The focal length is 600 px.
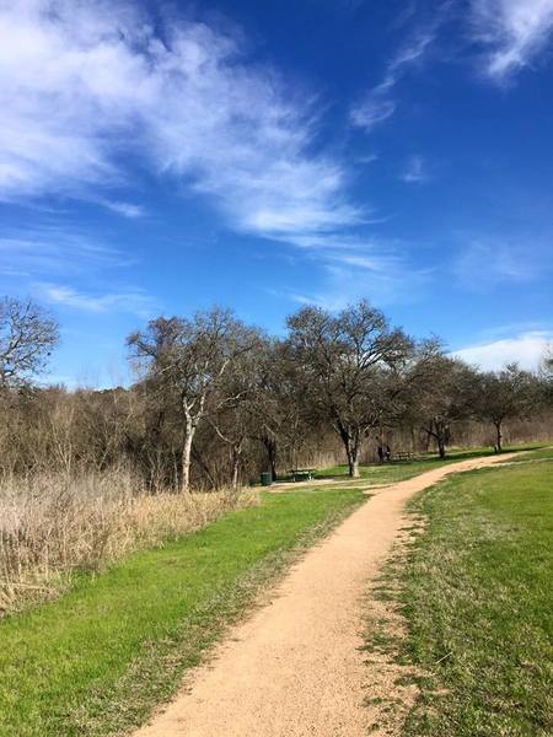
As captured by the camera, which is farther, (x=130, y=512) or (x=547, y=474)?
(x=547, y=474)

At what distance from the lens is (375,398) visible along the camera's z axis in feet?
127

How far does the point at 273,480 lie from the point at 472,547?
101 feet

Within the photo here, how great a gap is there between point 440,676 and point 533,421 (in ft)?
213

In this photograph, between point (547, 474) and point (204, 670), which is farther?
point (547, 474)

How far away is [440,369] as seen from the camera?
1630 inches

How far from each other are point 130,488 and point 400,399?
86.7 feet

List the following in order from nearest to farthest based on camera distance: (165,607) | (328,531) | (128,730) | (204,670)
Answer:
1. (128,730)
2. (204,670)
3. (165,607)
4. (328,531)

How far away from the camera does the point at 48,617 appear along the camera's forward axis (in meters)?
8.02

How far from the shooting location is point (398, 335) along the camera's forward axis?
121 feet

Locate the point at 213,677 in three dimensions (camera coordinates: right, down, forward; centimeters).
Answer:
(-60, 295, 570)

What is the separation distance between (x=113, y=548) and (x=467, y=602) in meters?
7.28

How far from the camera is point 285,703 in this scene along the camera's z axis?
497cm

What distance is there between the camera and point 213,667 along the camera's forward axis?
596cm

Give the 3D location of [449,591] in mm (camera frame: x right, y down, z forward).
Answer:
(2247, 2902, 7770)

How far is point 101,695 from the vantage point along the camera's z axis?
5.38 m

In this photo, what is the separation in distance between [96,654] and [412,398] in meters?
34.9

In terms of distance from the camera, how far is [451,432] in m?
68.1

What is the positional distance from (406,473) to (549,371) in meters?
23.2

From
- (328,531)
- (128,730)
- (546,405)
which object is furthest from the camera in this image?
(546,405)

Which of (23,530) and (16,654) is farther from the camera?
(23,530)

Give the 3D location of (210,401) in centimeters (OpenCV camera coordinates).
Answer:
(-407, 202, 3700)

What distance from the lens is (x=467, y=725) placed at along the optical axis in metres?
4.20
